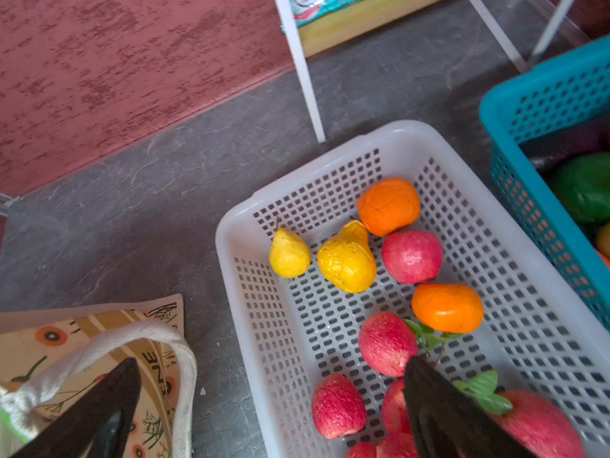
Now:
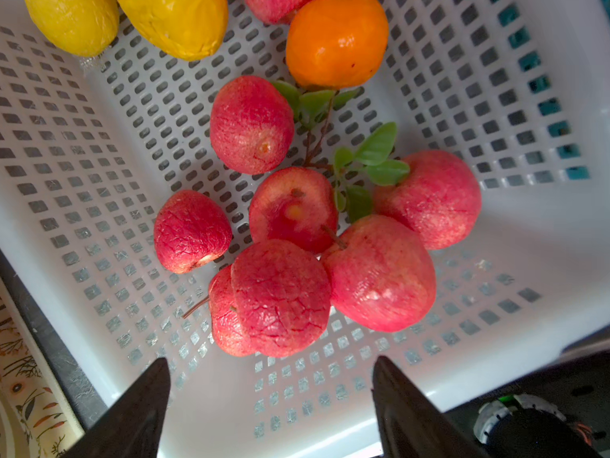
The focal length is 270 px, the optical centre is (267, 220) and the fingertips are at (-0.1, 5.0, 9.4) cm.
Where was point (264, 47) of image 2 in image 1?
[396, 294]
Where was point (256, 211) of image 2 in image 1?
[392, 406]
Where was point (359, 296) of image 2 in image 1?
out of view
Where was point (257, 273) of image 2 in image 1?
out of view
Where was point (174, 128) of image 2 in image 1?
[327, 326]
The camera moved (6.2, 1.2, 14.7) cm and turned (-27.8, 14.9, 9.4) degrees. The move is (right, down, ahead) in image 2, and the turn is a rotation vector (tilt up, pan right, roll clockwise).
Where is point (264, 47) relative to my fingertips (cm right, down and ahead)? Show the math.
Same point in image 1: (396, 294)
Lens distortion: small, but non-square pixels can throw off triangulation
Estimated depth ≈ 20.4 cm
Right of the camera ≈ -0.3 cm
Down from the camera ≈ -12.3 cm
From the fingertips = (right, down, depth) - fingertips = (-0.3, -12.3, 20.4) - (-0.1, 5.0, 9.4) = (-0.2, -17.3, 11.0) cm
Between the fingers? no
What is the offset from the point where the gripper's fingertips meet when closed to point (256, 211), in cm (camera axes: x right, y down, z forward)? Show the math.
Same point in image 1: (392, 406)
Lens distortion: small
Corrected for the turn = (392, 406) rotated by (27.8, -14.9, -9.4) degrees = (314, 233)
Disparity in x = 314 - 256 = 58 px
Pixels from centre = 314 - 267 = 47 px
Depth = (focal length × move right - pixels from centre × move ahead) / disparity = (270 × 6.2 - 47 × 14.7) / 58 = (1674 - 690.9) / 58 = 983.1 / 58 = 16.9 cm
Right of the camera = (x - centre x) × depth / focal length = (256 - 267) × 16.9 / 270 = -0.7 cm
Down from the camera = (y - centre y) × depth / focal length = (211 - 220) × 16.9 / 270 = -0.6 cm
From the fingertips = (right, down, depth) - fingertips = (-0.7, -0.6, 16.9) - (-0.1, 5.0, 9.4) = (-0.6, -5.6, 7.5) cm
Between the fingers? no
